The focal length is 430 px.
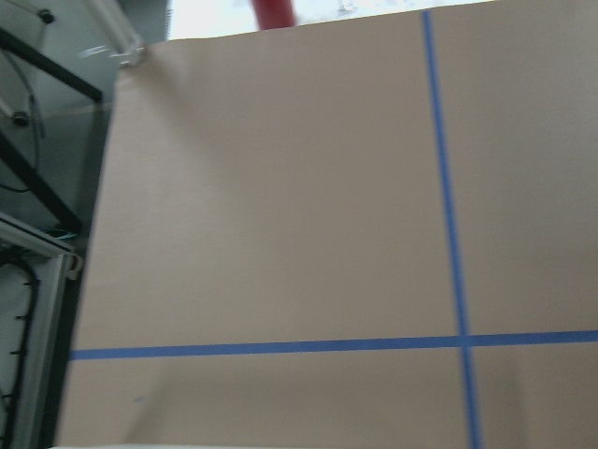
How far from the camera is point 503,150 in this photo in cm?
46.3

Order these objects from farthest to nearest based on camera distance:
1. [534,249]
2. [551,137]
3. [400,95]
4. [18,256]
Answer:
[18,256] > [400,95] > [551,137] > [534,249]

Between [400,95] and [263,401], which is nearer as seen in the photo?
[263,401]

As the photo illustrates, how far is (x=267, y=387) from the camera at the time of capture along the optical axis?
0.417 m

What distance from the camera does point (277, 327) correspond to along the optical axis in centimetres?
43.5

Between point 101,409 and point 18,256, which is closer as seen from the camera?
point 101,409

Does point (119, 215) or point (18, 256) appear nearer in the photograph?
point (119, 215)

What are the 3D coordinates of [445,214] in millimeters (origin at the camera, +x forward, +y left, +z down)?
(448, -150, -13)

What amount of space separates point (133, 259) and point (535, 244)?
1.380 feet

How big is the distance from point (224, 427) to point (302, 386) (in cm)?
8.2

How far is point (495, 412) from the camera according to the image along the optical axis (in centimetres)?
38.1

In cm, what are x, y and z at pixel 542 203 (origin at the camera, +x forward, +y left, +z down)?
(43.7, -24.5, -2.4)

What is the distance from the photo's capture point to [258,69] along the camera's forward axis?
1.798ft

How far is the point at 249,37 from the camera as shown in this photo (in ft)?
1.864

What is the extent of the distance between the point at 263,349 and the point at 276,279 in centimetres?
7.1

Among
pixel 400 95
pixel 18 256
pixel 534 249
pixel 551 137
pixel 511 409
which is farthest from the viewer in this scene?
pixel 18 256

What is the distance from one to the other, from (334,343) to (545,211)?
248mm

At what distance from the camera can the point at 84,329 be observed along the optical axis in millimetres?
465

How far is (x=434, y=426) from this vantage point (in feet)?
1.262

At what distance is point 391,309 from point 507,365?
0.113 meters

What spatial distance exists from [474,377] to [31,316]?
51.10 inches

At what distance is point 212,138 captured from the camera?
523 mm

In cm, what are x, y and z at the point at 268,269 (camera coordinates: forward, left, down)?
(45.7, 3.2, 4.5)
